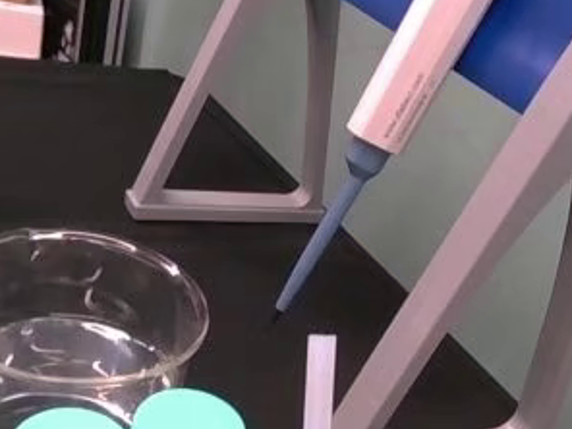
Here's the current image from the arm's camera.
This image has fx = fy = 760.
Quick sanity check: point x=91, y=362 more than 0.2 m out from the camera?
Yes
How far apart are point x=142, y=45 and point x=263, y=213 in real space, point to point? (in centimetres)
121.5 cm
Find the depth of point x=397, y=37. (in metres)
0.348 m
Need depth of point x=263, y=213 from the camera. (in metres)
0.619 m
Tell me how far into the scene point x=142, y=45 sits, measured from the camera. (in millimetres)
1734 mm
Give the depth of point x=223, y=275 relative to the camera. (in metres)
0.538 m
